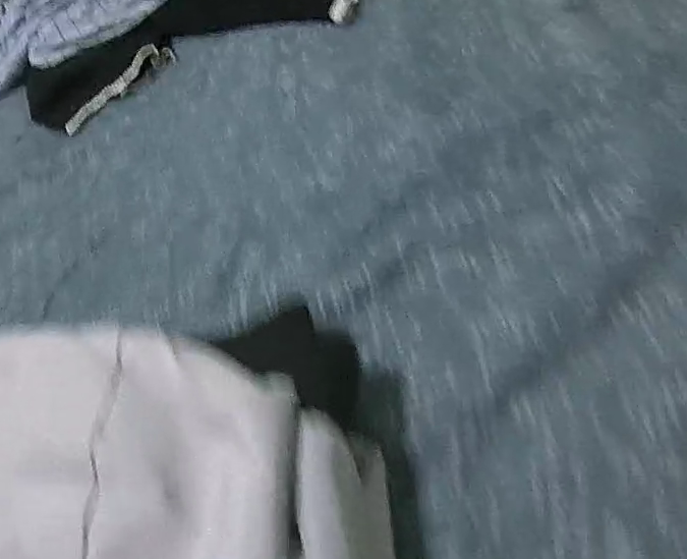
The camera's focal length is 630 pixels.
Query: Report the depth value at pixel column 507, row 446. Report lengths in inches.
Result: 7.7 inches
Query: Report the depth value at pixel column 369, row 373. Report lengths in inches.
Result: 9.0 inches
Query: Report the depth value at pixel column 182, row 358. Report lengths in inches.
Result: 7.2 inches
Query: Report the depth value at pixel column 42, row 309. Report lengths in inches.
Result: 12.7 inches
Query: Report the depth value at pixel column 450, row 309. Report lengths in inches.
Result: 9.2 inches
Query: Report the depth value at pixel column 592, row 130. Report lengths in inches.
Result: 10.6 inches
